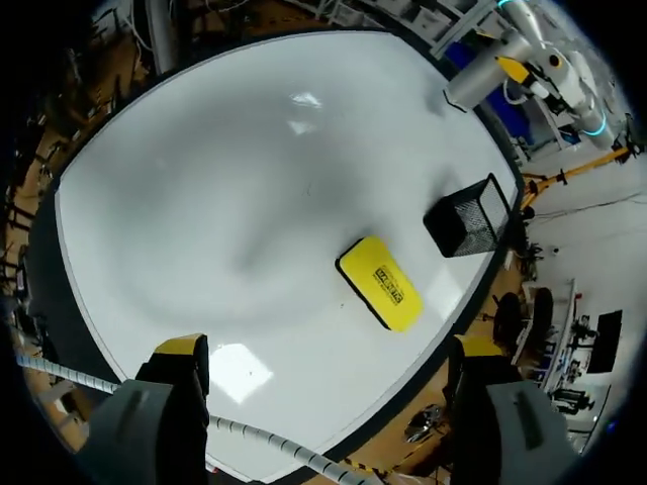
Input: Distance of the point at (337, 367) from the lens? Use m.
Output: 0.213
Input: Give me the range from the camera to the point at (280, 190). Use m.
Output: 0.221
Input: Report the point-to-point distance between the point at (327, 66) and the point at (294, 187). Use m.
Output: 0.251
Input: Compute the depth of the point at (294, 187) in camera coordinates. Use m.
Output: 0.226
